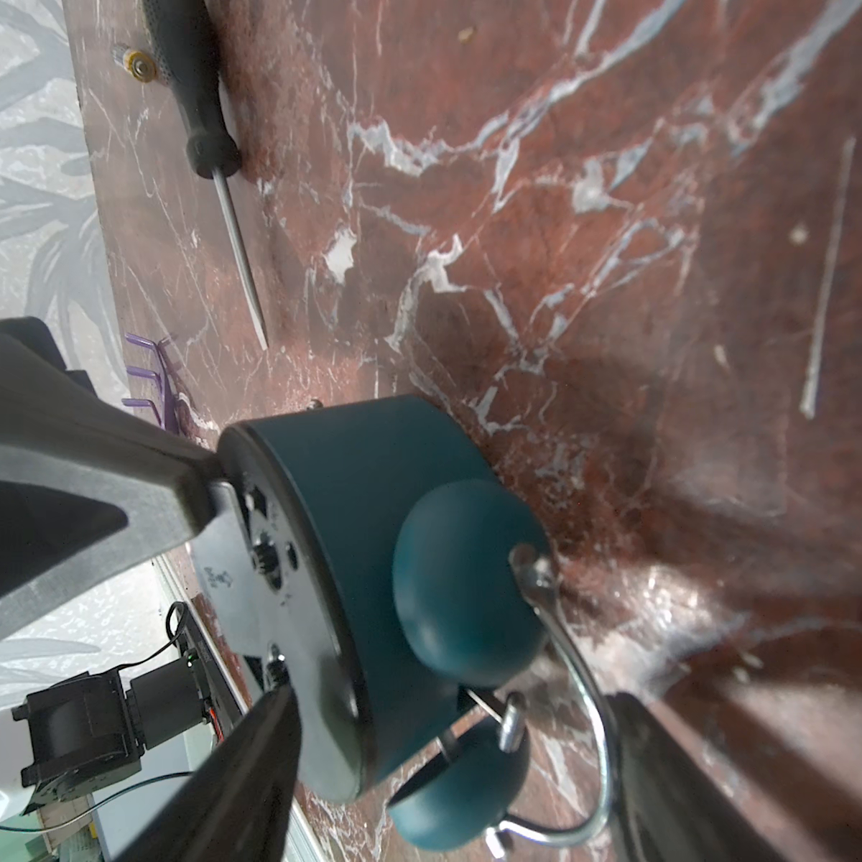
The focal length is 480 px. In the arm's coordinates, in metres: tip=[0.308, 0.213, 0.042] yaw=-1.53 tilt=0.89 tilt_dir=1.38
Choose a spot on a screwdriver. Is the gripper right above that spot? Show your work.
Screwdriver: pixel (216, 141)
Going straight down, the gripper lands at: (446, 710)
Error right in the image ≈ -0.178 m
Error up in the image ≈ 0.129 m
Image right, in the arm's axes = (cos(yaw), sin(yaw)) = (cos(-1.53), sin(-1.53)) = (0.041, -0.999)
Image up, in the arm's axes = (-sin(yaw), cos(yaw)) = (0.999, 0.041)
Move = error right · image right + error up · image up = -0.178 · (0.041, -0.999) + 0.129 · (0.999, 0.041) = (0.122, 0.183) m
Goal = tip + move = (0.308, 0.213) + (0.122, 0.183) = (0.430, 0.396) m
Length of the move = √(0.122² + 0.183²) = 0.220 m
Lined up (within 0.02 m)? 0.220 ≥ 0.02, so no
